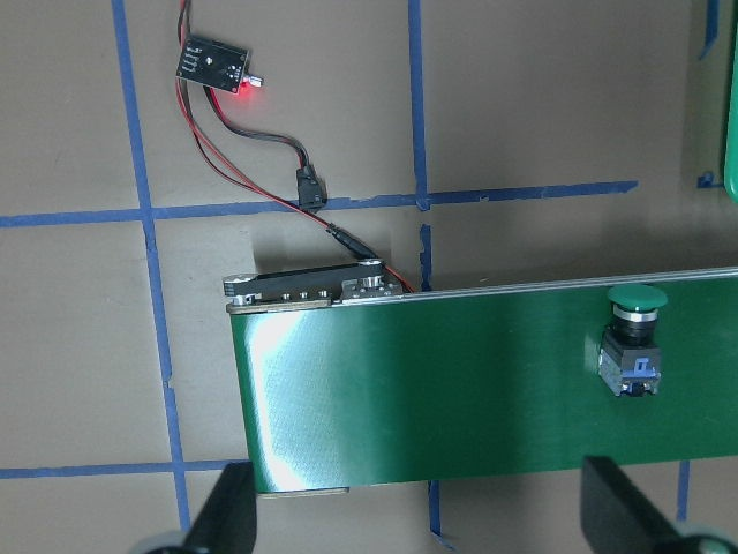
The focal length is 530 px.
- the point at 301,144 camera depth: 0.453 meters
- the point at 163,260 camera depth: 0.473 meters
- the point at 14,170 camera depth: 0.458 meters
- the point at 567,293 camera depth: 0.405 meters
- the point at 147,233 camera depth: 0.468 meters
